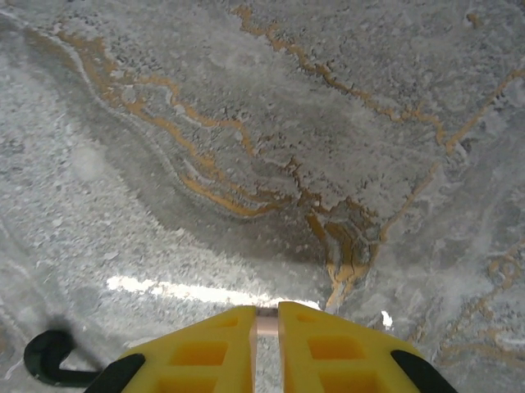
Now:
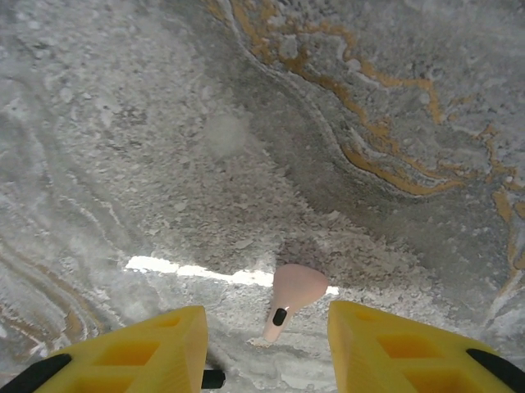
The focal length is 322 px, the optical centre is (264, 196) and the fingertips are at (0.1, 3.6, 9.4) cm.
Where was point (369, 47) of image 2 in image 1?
[190, 95]
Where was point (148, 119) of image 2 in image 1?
[25, 149]
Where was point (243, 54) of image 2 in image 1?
[94, 99]
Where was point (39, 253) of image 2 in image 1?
out of view
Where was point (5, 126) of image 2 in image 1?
out of view
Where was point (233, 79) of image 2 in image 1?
[89, 118]
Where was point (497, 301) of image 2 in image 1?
[327, 310]
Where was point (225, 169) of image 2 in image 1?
[90, 192]
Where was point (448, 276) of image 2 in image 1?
[282, 287]
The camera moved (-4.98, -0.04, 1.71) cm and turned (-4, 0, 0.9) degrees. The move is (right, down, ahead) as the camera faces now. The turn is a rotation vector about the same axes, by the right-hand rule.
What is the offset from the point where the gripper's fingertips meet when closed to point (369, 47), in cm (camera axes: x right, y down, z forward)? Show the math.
In image 1: (190, 95)
Lens distortion: small
Corrected for the turn = (190, 95) rotated by (4, 0, -0.9) degrees = (186, 71)
Parallax in x = 186 - 369 = -183 px
Pixels from centre = 186 - 264 = -78 px
Depth = (focal length · move right - pixels from centre · move ahead) / parallax = (322 · (-4.98) - (-78) · 1.71) / (-183) = (-1603.56 - (-133.38)) / (-183) = -1470.18 / (-183) = 8.0 cm
Right of the camera = (x - centre x) · depth / focal length = (369 - 264) · 8.0 / 322 = 2.6 cm
Down from the camera = (y - centre y) · depth / focal length = (47 - 196) · 8.0 / 322 = -3.7 cm
From the fingertips = (right, down, depth) - fingertips = (2.6, -3.7, 8.0) - (0.1, 3.6, 9.4) = (2.5, -7.3, -1.4) cm
If I closed now, would that point be between the fingertips? no
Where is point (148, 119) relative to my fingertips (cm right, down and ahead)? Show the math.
In image 1: (25, 149)
Lens distortion: small
Corrected for the turn = (25, 149) rotated by (4, 0, -0.9) degrees = (21, 130)
Parallax in x = 21 - 148 = -127 px
Pixels from centre = 21 - 264 = -243 px
Depth = (focal length · move right - pixels from centre · move ahead) / parallax = (322 · (-4.98) - (-243) · 1.71) / (-127) = (-1603.56 - (-415.53)) / (-127) = -1188.03 / (-127) = 9.4 cm
Right of the camera = (x - centre x) · depth / focal length = (148 - 264) · 9.4 / 322 = -3.4 cm
Down from the camera = (y - centre y) · depth / focal length = (119 - 196) · 9.4 / 322 = -2.2 cm
From the fingertips = (right, down, depth) - fingertips = (-3.4, -2.2, 9.4) - (0.1, 3.6, 9.4) = (-3.5, -5.8, 0.0) cm
If I closed now, would that point be between the fingertips? no
